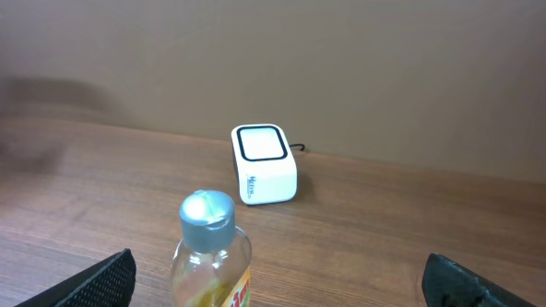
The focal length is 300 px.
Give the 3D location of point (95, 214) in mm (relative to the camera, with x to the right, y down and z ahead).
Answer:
(-251, 86, 425)

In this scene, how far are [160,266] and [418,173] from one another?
479 millimetres

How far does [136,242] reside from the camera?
375 mm

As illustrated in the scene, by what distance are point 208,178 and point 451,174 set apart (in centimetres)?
46.1

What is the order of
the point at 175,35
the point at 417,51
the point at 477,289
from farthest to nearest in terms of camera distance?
the point at 175,35 > the point at 417,51 > the point at 477,289

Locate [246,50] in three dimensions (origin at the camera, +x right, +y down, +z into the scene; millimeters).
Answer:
(-51, -203, 592)

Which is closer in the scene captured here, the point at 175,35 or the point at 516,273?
the point at 516,273

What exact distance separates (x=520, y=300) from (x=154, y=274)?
0.339 meters

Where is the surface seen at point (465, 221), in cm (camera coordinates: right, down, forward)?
(28.5, 10.1, 43.3)

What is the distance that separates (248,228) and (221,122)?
1.073 feet

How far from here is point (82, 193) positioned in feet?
1.555

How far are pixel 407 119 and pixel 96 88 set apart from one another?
70.7 centimetres

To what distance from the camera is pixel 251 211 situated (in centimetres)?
44.2

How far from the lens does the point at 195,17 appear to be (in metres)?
0.592

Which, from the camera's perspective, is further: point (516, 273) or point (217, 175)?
point (217, 175)

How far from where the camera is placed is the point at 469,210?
1.511 ft

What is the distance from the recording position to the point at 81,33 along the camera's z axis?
675mm

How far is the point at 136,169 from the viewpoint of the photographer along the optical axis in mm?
554

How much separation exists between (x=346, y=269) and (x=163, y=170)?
0.370 metres

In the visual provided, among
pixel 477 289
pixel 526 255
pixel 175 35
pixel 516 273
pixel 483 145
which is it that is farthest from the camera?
pixel 175 35

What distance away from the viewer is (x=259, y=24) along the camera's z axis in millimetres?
565

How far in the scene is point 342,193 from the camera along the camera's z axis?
1.638 ft

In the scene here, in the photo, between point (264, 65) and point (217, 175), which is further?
point (264, 65)
